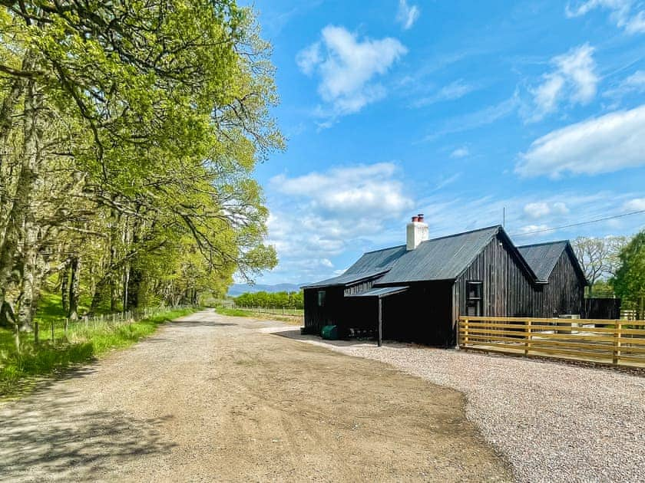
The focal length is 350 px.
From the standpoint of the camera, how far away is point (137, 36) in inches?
307

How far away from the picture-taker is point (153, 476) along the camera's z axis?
416 cm

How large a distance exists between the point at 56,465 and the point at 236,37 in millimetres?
7742

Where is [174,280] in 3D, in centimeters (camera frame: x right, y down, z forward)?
(-1765, 472, 4222)

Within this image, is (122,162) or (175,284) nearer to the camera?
(122,162)

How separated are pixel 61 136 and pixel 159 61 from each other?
7001 millimetres

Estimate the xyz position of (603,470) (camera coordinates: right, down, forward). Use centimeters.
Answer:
(346, 283, 436)

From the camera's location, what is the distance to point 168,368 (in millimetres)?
10523

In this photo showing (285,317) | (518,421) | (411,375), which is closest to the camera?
(518,421)

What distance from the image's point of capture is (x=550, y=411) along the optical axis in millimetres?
6539

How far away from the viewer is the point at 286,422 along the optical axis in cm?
595

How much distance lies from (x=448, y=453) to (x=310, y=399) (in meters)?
3.16

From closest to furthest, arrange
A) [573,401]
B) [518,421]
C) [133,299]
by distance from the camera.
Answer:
1. [518,421]
2. [573,401]
3. [133,299]

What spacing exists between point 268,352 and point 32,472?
9.82 m

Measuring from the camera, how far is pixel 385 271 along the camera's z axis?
2016cm

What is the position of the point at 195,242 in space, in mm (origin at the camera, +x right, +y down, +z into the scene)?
(-9111, 83, 25344)

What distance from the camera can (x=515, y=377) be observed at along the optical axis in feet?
30.3

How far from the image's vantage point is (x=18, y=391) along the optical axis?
296 inches

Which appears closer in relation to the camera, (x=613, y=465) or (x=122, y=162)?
(x=613, y=465)

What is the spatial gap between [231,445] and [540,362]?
1062 cm

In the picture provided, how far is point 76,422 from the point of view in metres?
5.89

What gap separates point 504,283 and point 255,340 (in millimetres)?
12488

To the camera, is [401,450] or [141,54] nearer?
[401,450]
